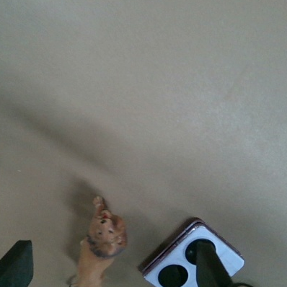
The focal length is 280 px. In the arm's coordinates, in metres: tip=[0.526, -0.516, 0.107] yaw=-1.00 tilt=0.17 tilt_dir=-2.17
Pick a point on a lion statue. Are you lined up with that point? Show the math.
Lion statue: pixel (100, 249)
Where the gripper would land: (114, 218)
Offset right in the picture ≈ -0.012 m
Offset up in the picture ≈ -0.022 m
Picture right, in the arm's axes = (cos(yaw), sin(yaw)) = (cos(-1.00), sin(-1.00)) = (0.540, -0.841)
Picture up, in the arm's axes = (-sin(yaw), cos(yaw)) = (0.841, 0.540)
Move = offset right × picture right + offset up × picture up = -0.012 × (0.540, -0.841) + (-0.022) × (0.841, 0.540) = (-0.025, -0.002) m
Goal = tip + move = (0.526, -0.516) + (-0.025, -0.002) = (0.501, -0.518) m
Length of the move = √((-0.025)² + (-0.002)²) = 0.025 m
Lined up (within 0.02 m)? 0.025 ≥ 0.02, so no
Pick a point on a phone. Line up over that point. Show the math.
Phone: pixel (177, 273)
Where the gripper would land: (114, 218)
Offset right in the picture ≈ 0.060 m
Offset up in the picture ≈ -0.082 m
Picture right, in the arm's axes = (cos(yaw), sin(yaw)) = (cos(-1.00), sin(-1.00)) = (0.540, -0.841)
Picture up, in the arm's axes = (-sin(yaw), cos(yaw)) = (0.841, 0.540)
Move = offset right × picture right + offset up × picture up = 0.060 × (0.540, -0.841) + (-0.082) × (0.841, 0.540) = (-0.037, -0.095) m
Goal = tip + move = (0.526, -0.516) + (-0.037, -0.095) = (0.489, -0.611) m
Length of the move = √((-0.037)² + (-0.095)²) = 0.102 m
Lined up before the move (within 0.02 m)? 0.102 ≥ 0.02, so no
